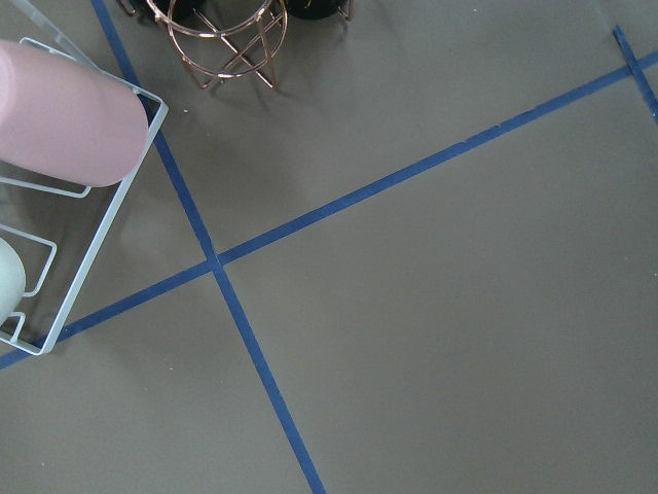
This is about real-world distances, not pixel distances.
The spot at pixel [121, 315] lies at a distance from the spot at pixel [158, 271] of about 5 cm.
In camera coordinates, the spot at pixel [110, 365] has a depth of 39 cm.
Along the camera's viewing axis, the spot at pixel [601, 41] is 41 cm out.
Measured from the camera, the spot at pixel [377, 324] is 40 cm away.
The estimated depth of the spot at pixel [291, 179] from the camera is 40 cm.
